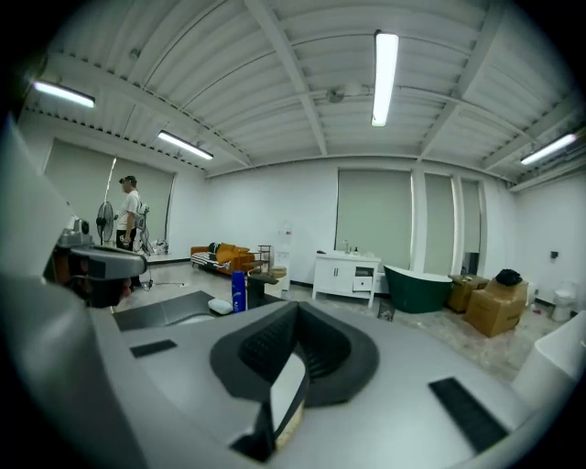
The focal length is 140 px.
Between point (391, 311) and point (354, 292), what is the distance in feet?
2.097

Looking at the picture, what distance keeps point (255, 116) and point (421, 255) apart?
3.872m

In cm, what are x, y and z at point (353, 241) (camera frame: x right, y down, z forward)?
(113.3, 16.9, 265.3)

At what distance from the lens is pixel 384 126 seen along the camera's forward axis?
173.7cm

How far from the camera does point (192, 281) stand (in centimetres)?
227.3

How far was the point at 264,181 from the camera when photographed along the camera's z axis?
131.20 inches

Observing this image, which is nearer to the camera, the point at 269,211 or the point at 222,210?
the point at 269,211

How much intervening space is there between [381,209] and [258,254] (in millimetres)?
2845

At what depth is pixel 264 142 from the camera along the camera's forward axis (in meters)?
2.567

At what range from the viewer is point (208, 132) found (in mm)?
2013

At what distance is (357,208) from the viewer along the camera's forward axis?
2.662 meters

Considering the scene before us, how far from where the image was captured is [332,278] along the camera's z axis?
2152 mm

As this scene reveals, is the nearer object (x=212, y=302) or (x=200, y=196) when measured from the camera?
(x=212, y=302)

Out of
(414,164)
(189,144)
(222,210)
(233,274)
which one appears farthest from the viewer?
(222,210)

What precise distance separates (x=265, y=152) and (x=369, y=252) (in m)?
3.152

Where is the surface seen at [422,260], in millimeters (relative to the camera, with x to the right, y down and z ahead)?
(2404, 532, 2096)

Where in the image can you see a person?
(131, 212)

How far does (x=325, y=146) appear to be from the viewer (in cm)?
237.3
